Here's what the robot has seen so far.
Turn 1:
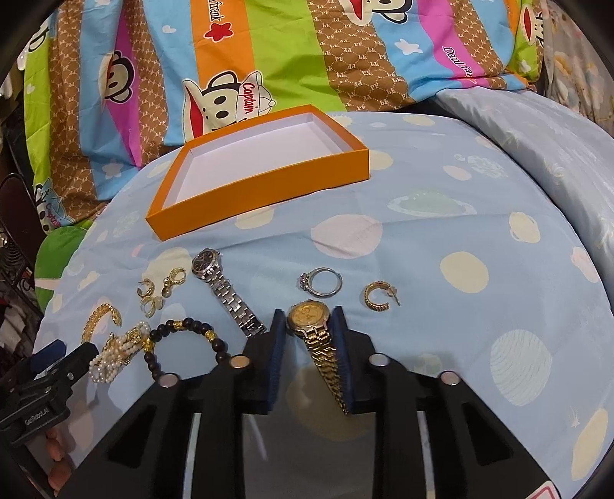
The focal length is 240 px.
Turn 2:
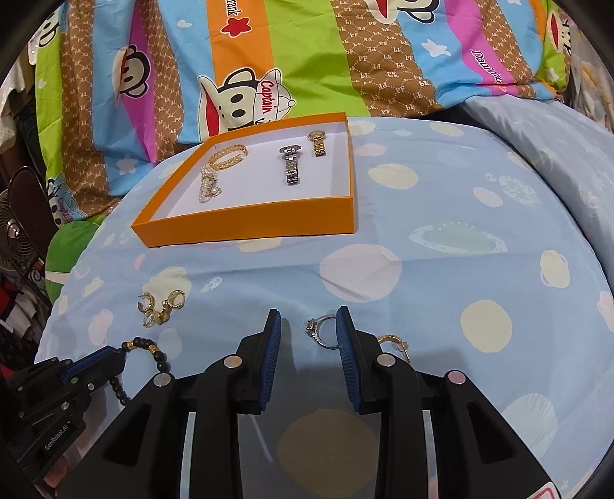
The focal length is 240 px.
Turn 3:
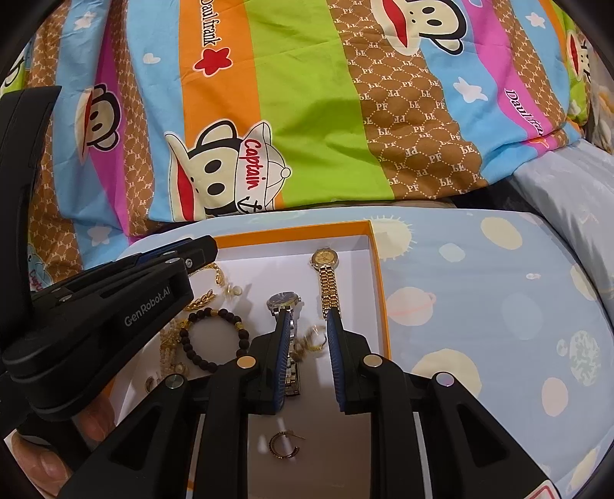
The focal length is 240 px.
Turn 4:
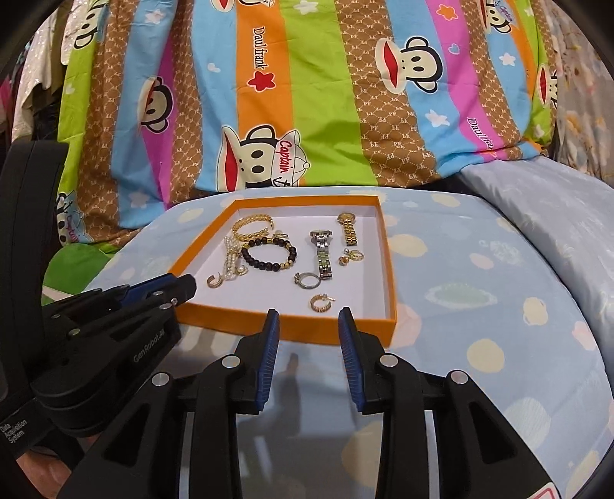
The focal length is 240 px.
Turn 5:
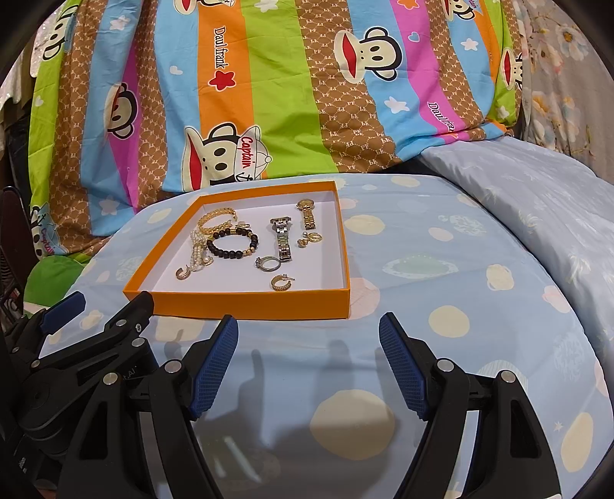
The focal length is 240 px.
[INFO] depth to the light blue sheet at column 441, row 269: 8 in
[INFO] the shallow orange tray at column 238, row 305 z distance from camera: 7 in
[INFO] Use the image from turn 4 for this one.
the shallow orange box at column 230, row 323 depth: 7 in
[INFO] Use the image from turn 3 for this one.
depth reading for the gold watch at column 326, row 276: 8 in
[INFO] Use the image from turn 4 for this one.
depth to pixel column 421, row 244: 10 in
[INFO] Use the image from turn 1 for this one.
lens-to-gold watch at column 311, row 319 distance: 5 in
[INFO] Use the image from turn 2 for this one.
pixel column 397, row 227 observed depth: 6 in
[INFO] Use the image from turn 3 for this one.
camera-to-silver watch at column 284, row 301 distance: 7 in
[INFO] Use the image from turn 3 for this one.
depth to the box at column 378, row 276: 6 in
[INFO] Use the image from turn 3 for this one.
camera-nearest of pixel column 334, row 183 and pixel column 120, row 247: pixel column 334, row 183
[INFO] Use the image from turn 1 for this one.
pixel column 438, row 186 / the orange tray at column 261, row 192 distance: 6 in
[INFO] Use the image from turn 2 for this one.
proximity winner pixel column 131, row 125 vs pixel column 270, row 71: pixel column 270, row 71
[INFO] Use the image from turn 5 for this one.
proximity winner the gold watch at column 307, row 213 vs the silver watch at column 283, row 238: the silver watch
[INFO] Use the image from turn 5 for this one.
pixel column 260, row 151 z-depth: 20 in
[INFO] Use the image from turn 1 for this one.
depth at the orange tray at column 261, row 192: 7 in
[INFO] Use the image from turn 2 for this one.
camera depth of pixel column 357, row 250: 6 in
